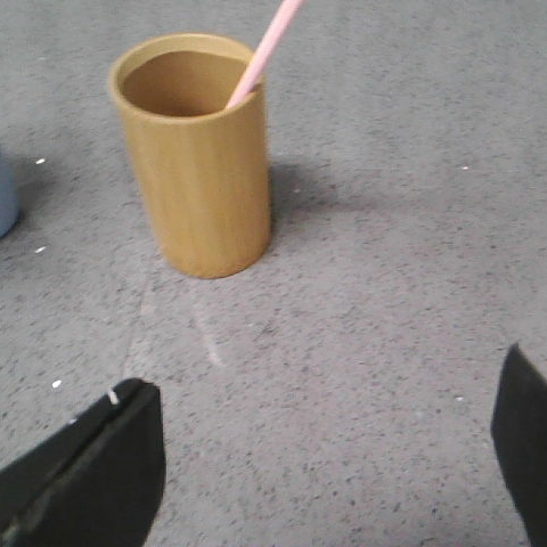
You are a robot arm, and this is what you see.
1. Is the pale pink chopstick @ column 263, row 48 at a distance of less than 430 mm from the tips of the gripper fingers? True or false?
true
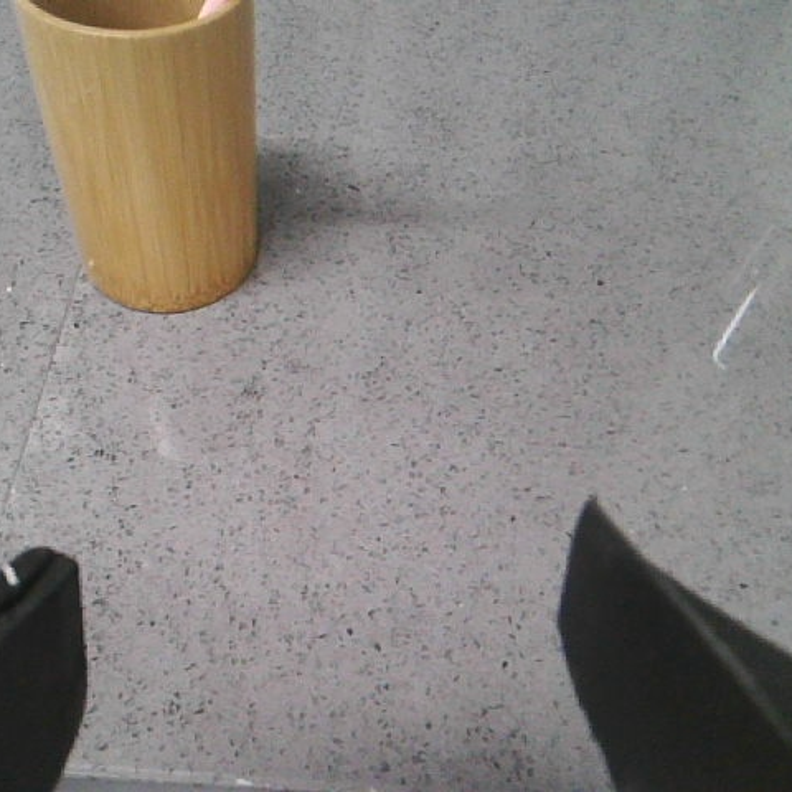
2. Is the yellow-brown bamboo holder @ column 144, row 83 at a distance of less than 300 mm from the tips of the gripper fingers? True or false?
true
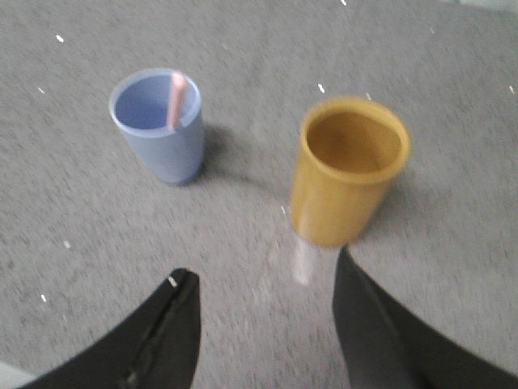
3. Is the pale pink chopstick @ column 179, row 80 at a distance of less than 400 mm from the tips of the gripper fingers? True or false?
true
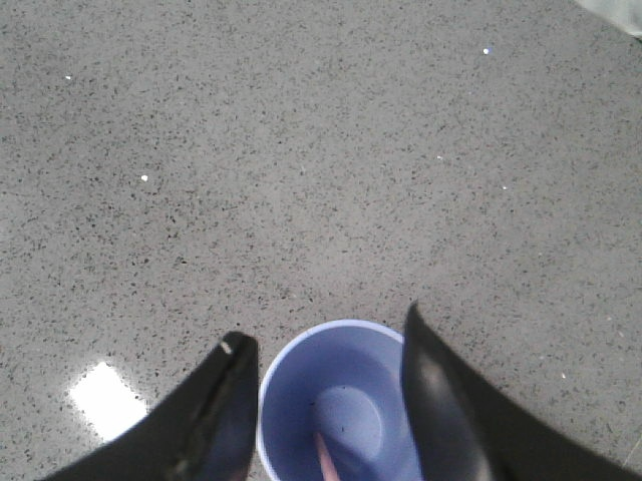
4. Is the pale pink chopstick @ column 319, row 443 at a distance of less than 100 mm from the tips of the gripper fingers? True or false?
false
